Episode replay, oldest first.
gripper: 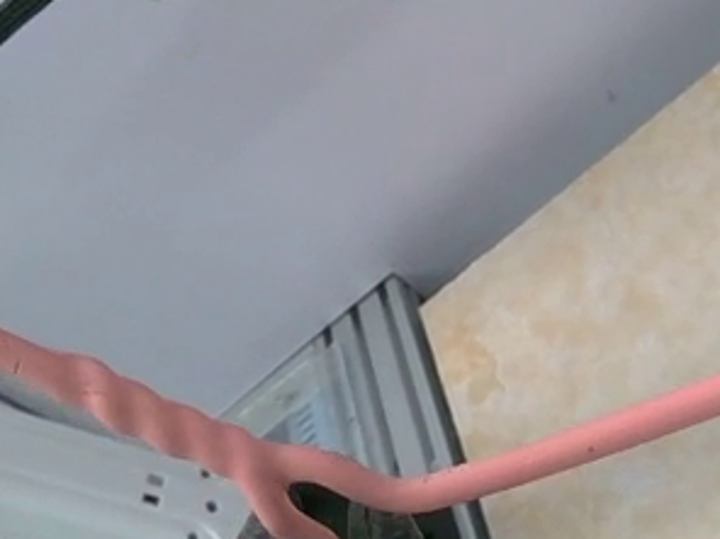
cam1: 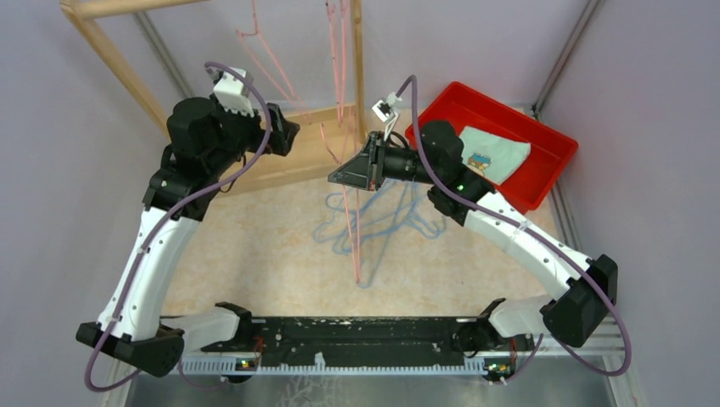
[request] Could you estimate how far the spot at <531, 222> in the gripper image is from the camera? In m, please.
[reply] 0.754
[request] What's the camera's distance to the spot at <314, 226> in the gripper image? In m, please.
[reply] 0.799
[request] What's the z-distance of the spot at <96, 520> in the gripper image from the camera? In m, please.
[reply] 0.480
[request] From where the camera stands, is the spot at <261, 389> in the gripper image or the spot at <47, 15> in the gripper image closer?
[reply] spot at <47, 15> in the gripper image
